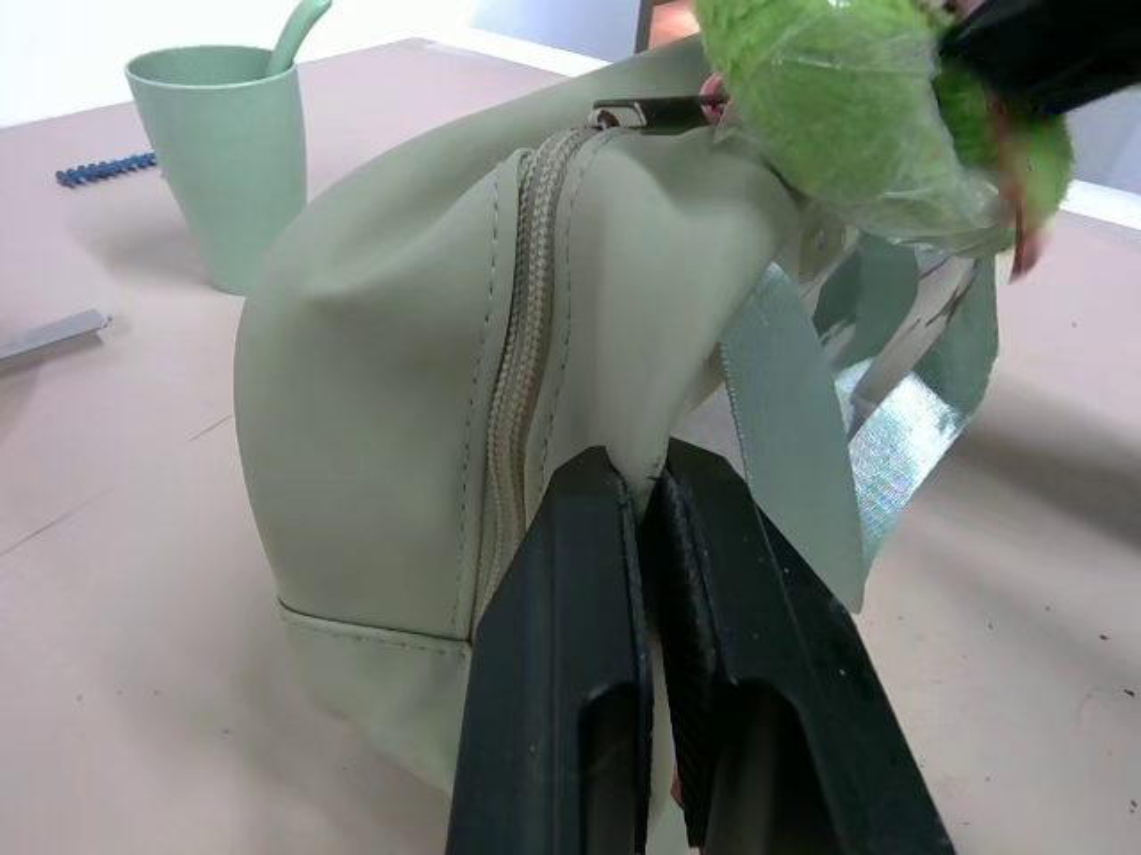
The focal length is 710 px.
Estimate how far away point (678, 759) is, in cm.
6.9
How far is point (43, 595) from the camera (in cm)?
21.3
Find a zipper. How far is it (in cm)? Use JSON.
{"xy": [544, 168], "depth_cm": 10.2}
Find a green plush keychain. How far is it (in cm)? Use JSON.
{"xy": [885, 132], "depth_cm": 9.1}
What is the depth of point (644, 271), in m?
0.093
